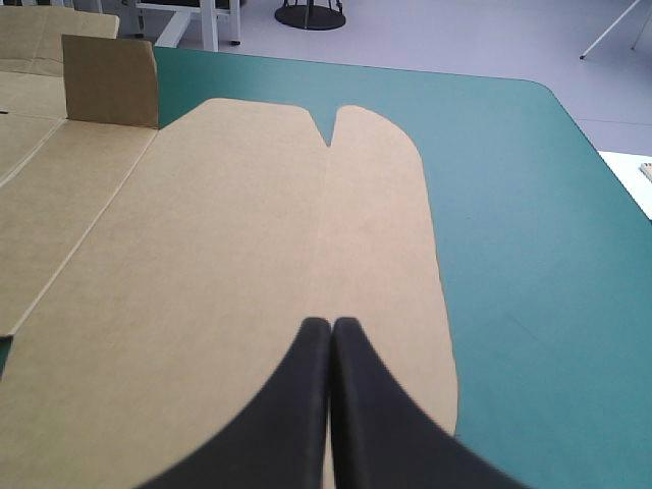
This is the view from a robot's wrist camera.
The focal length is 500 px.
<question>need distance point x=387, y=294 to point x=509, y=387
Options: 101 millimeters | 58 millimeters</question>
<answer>101 millimeters</answer>
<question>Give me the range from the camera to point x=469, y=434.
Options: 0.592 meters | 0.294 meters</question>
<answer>0.294 meters</answer>
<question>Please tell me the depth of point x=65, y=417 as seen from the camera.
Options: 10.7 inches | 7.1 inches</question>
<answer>10.7 inches</answer>
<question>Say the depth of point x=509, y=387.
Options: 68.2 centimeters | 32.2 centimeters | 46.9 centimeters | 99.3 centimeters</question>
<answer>32.2 centimeters</answer>
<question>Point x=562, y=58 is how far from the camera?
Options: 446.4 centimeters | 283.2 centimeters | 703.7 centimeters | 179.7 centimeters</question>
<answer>283.2 centimeters</answer>
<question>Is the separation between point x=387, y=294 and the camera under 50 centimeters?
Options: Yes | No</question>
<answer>Yes</answer>
